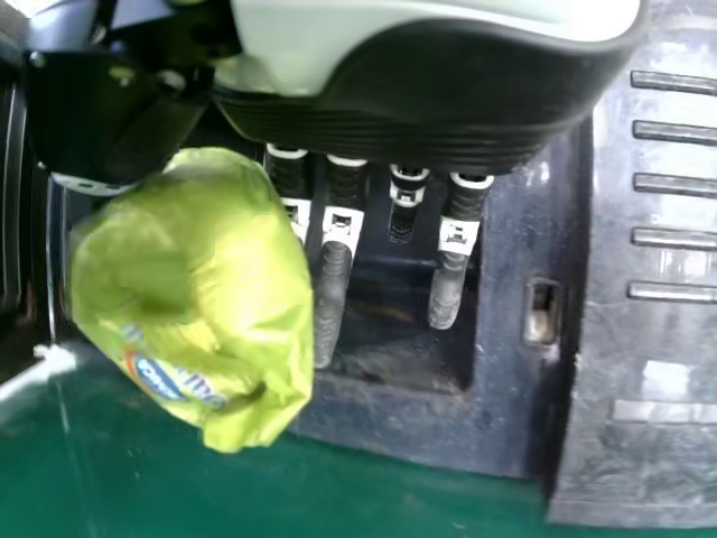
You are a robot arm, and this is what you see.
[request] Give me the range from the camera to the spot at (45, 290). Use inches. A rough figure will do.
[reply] Depth: 10 inches.
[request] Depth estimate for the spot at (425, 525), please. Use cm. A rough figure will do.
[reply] 15 centimetres, roughly.
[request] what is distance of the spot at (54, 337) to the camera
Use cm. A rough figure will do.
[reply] 25 centimetres.
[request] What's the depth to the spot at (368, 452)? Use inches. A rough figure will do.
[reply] Looks like 8 inches.
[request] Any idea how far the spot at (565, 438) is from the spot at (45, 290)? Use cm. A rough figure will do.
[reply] Close to 35 centimetres.
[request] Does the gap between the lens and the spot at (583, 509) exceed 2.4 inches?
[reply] yes
